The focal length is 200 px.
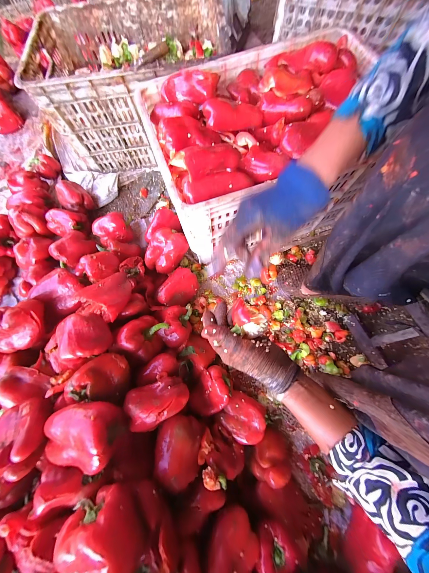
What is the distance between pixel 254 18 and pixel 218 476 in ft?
6.205

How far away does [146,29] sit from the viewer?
59.0 cm

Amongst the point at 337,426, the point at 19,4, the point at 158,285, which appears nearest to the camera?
the point at 337,426

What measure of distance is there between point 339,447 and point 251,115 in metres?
0.553

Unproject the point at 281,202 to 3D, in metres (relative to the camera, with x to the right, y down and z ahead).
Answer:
(0.076, -0.097, 0.223)

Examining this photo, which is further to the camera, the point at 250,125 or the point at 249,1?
the point at 249,1

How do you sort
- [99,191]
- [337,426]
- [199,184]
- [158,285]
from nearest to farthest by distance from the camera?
1. [337,426]
2. [199,184]
3. [158,285]
4. [99,191]

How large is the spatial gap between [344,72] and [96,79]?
0.563 m

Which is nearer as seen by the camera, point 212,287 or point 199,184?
point 199,184

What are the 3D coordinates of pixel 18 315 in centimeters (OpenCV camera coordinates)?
(-39.0, 5.5, 38.6)

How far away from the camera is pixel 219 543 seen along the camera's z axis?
0.346 m

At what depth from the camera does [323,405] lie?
0.251 m

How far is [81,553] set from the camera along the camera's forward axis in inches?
9.85

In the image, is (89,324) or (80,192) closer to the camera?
(89,324)

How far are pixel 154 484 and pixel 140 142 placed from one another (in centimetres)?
86.2

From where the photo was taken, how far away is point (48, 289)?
1.481ft

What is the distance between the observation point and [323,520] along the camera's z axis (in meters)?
0.436

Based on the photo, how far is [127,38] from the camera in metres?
0.596

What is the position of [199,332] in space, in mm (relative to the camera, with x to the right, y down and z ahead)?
(-42, 121, 537)

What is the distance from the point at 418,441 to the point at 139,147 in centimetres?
85.6

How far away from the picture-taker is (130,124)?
56.8cm

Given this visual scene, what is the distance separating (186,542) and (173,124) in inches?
27.83

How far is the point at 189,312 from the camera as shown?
486 millimetres
